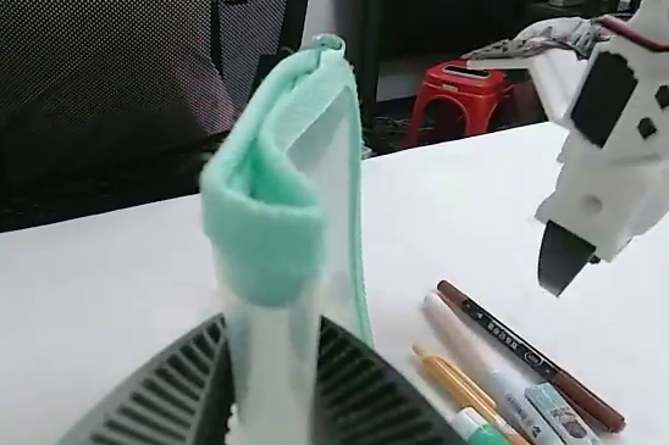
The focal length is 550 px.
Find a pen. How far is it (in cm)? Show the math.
Location: (585, 400)
Endpoints: (438, 284), (620, 429)
Span in the image = √((620 - 438)² + (429 - 284)²) = 233 px
Physical span ≈ 13.2 cm
Distance from the camera = focal length × physical span / span in the image = 550 × 13.2 / 233 = 31.2 cm
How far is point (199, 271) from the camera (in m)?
0.408
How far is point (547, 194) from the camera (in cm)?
51.2
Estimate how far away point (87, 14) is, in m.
0.616
